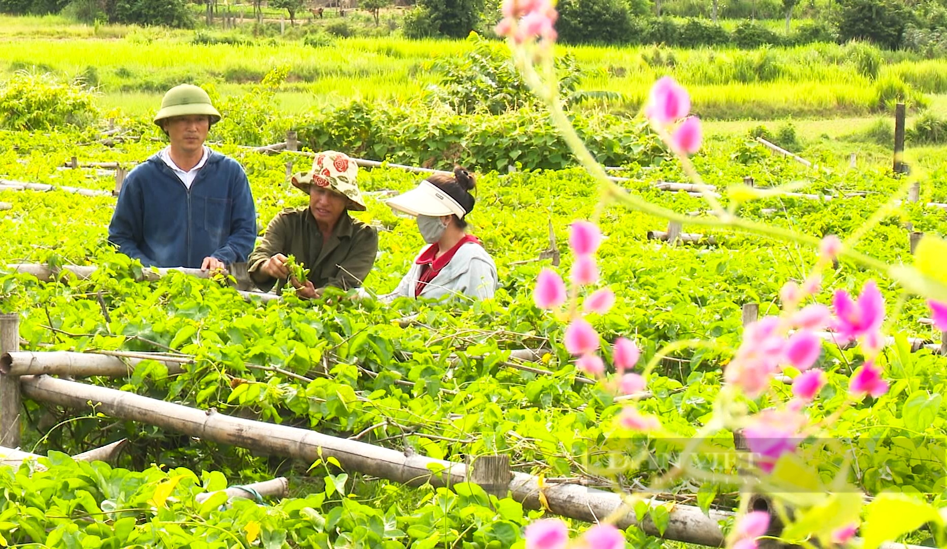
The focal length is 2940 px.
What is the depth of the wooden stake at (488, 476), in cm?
972.7
